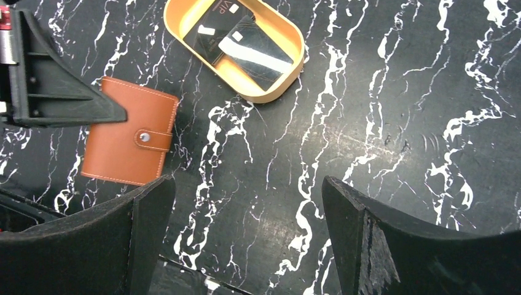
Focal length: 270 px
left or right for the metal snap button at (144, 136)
Left.
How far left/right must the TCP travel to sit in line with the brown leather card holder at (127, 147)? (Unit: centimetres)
Left: 13.1 cm.
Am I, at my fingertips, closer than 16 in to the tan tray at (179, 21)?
Yes.
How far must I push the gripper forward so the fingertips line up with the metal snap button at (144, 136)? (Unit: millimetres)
About 111 mm.
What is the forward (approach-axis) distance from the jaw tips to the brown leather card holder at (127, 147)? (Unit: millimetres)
About 100 mm.
